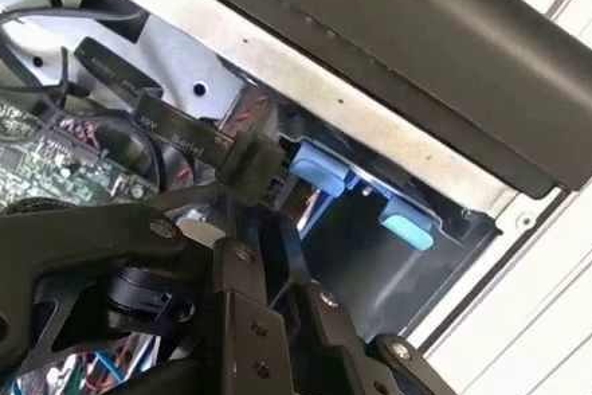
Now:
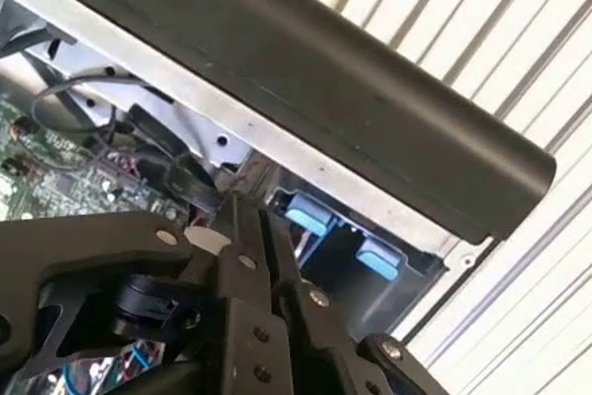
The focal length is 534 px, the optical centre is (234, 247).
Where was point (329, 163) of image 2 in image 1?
[351, 93]
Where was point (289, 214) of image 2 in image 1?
[294, 168]
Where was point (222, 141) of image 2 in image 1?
[199, 91]
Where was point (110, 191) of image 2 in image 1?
[65, 166]
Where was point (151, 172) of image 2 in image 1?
[112, 142]
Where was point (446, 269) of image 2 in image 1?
[497, 232]
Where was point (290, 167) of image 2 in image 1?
[299, 99]
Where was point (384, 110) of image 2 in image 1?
[427, 18]
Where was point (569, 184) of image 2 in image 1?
hidden
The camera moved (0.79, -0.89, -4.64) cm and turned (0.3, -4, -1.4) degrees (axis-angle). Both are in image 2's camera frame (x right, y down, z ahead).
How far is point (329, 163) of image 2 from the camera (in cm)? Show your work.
In image 1: (351, 93)
Lens distortion: small
With the camera's turn undone = (351, 93) rotated by (-0.3, 4, 1.4) degrees = (394, 97)
Shift in y = 97 - 163 = -66 px
Pixels from centre = 97 - 247 = -150 px
Depth = (focal length * move down - pixels from centre * move ahead) / shift = (534 * (-0.89) - (-150) * (-4.64)) / (-66) = (-475.26 - 696) / (-66) = -1171.26 / (-66) = 17.7 cm
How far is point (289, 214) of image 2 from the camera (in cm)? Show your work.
In image 1: (294, 168)
Lens distortion: small
With the camera's turn undone = (294, 168) rotated by (-0.3, 4, 1.4) degrees = (334, 172)
Shift in x = 334 - 289 = 45 px
Pixels from centre = 334 - 234 = 100 px
Depth = (focal length * move right - pixels from centre * move ahead) / shift = (534 * 0.79 - 100 * (-4.64)) / 45 = (421.86 - (-464)) / 45 = 885.86 / 45 = 19.7 cm
